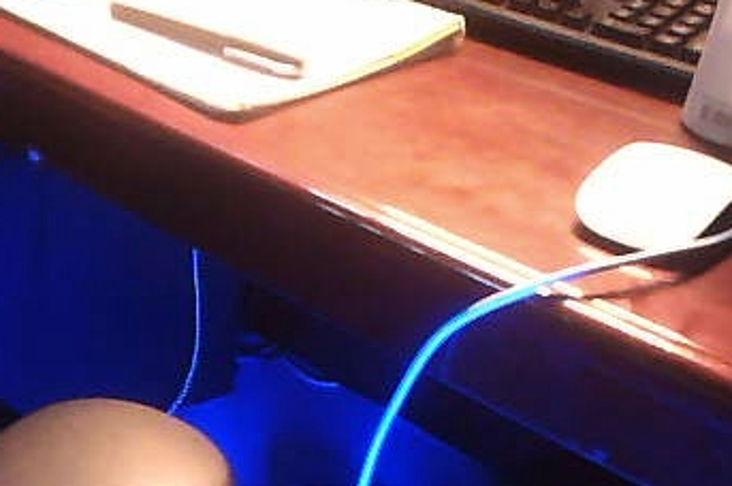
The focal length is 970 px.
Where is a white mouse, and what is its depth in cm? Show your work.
Location: (654, 195)
Edge pixels: (589, 175), (716, 217)
Size in the image = sqrt((716 - 589)^2 + (217 - 175)^2) = 134 px
Real size ≈ 6.2 cm
Depth = focal length * real size / size in the image = 970 * 6.2 / 134 = 44.9 cm
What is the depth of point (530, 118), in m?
0.543
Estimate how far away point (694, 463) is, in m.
0.377
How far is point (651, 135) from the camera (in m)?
0.539
